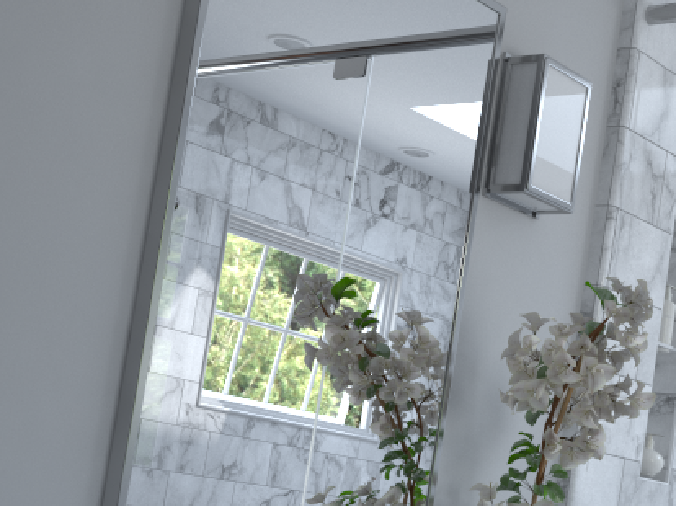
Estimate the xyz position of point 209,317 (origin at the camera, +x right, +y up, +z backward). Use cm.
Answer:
(-18, -9, -210)

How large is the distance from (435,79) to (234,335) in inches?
24.6

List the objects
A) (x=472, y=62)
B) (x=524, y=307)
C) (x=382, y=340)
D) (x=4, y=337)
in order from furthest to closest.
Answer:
(x=524, y=307) > (x=472, y=62) > (x=382, y=340) > (x=4, y=337)

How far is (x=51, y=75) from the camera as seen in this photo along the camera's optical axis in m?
1.94

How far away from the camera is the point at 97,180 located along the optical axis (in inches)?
78.3

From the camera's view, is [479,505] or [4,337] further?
[479,505]

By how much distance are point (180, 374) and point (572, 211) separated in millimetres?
937

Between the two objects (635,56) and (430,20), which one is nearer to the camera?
(430,20)

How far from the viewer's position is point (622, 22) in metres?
2.96

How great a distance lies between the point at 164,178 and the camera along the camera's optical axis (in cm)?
206

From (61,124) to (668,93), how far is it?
5256 mm

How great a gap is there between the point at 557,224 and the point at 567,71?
309mm

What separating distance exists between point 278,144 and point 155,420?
47 cm

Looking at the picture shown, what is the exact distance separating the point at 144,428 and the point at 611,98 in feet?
4.44

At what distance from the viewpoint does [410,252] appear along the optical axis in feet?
7.99

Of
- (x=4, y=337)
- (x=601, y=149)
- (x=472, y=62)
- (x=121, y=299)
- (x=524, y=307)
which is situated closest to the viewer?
(x=4, y=337)

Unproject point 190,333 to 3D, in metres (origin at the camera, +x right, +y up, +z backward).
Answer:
(-0.21, -0.12, -2.07)

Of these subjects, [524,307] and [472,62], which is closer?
[472,62]

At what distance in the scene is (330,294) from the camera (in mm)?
2290

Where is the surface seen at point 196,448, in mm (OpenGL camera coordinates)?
(-204, -281, -2082)

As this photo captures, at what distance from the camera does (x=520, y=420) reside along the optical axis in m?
2.72

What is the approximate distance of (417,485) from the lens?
2.45 m

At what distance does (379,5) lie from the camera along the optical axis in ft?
7.80
